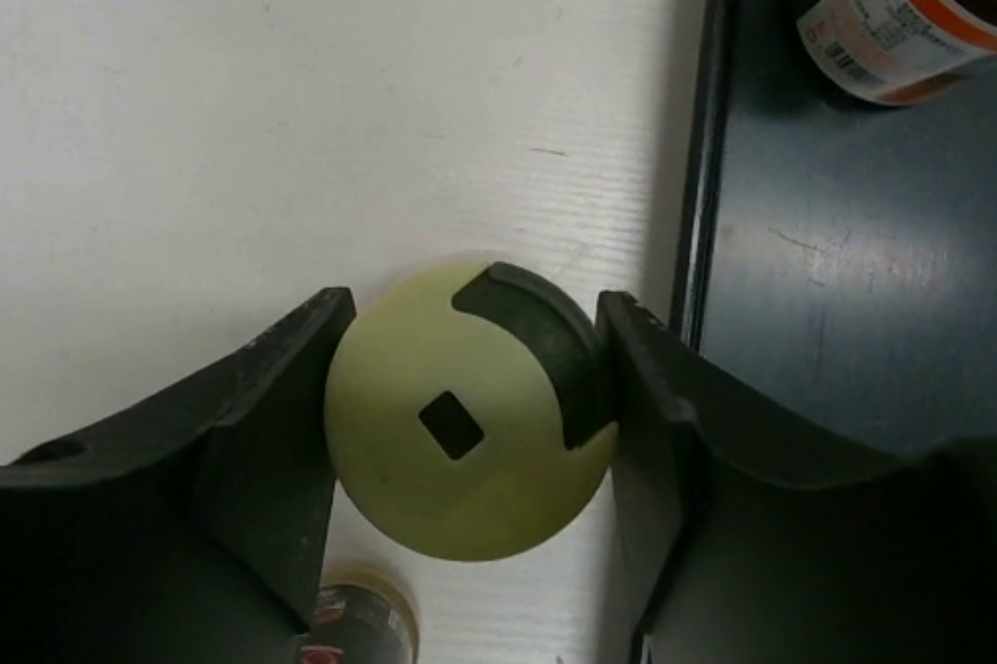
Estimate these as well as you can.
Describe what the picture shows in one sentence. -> Two dark gripper jaws hold a round, pale yellow-green object with a diamond-shaped hole and a curved cutout above a white surface, with a dark tray-like surface on the right and parts of two containers in view.
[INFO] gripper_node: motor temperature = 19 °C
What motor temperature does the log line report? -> The log line reports a motor temperature of 19 °C.
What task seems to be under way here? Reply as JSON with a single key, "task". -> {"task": "grasping a round yellowish object with a gripper"}
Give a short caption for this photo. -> Gripper holding a round yellowish object
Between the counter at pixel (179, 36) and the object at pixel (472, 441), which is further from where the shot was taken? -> counter
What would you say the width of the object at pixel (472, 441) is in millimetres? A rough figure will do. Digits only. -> 45
